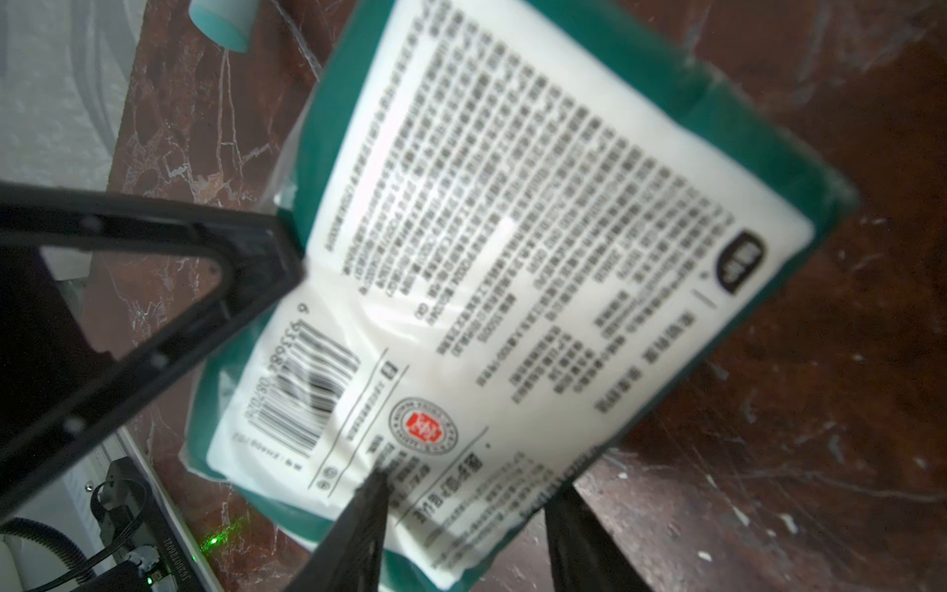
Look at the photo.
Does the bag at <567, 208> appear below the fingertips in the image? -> No.
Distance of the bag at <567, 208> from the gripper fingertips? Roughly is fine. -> Close to 8 cm.
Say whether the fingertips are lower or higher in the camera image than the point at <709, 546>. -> In the camera image, the fingertips appear higher than the point at <709, 546>.
